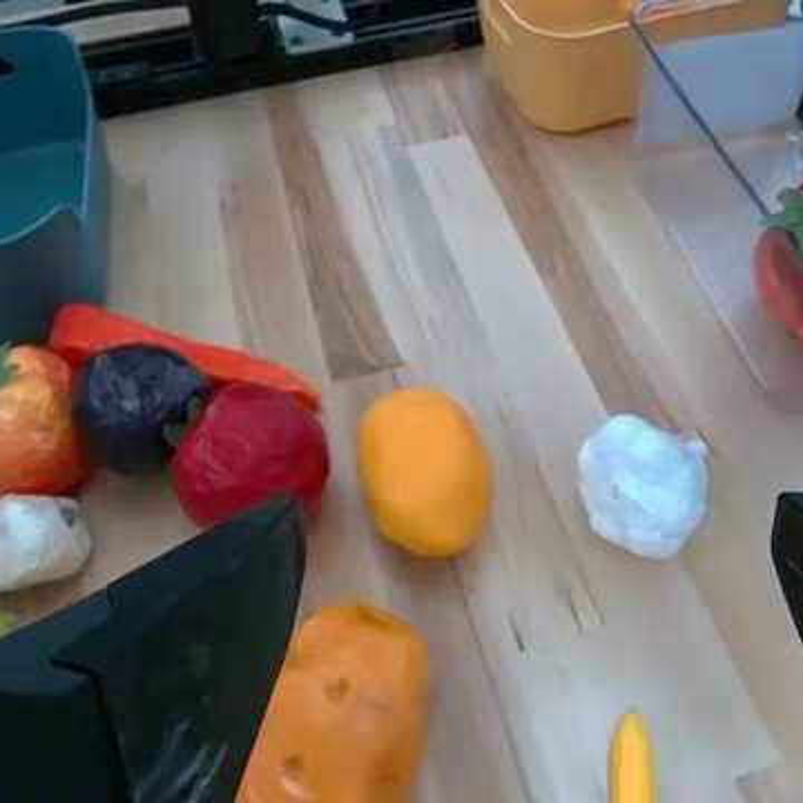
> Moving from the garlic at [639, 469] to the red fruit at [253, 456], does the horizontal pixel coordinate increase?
no
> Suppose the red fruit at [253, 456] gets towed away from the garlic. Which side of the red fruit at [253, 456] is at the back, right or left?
right
